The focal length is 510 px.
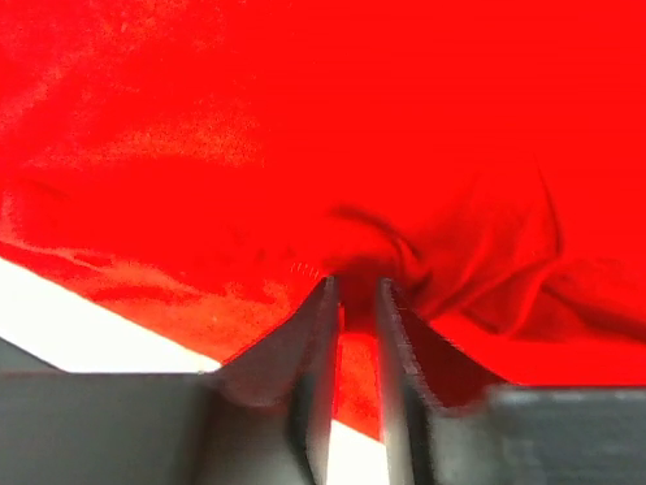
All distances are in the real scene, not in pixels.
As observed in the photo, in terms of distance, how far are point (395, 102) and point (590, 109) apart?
0.140 feet

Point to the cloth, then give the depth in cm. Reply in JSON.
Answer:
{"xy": [363, 103], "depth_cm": 12.1}

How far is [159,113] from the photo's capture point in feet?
0.49

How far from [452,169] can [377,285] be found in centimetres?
3.7

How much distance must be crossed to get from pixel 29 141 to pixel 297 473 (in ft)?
0.51

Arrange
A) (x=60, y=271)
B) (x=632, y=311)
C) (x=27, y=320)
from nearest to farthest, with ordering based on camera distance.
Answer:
(x=632, y=311)
(x=60, y=271)
(x=27, y=320)

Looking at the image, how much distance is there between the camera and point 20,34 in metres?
0.15

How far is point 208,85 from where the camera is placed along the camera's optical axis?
0.448 ft

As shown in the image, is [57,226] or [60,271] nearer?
[57,226]

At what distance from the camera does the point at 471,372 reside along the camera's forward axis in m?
0.08

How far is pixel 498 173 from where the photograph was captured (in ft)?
0.39

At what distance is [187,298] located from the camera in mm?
190

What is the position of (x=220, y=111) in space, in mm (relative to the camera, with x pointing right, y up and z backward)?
(-28, 35, -139)

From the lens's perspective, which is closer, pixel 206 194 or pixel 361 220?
pixel 361 220

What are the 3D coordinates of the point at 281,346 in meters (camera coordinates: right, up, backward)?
(-0.007, -0.019, -0.095)

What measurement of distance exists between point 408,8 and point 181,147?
79 millimetres

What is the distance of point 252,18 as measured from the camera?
0.399 feet

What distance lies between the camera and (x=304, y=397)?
7.1 centimetres
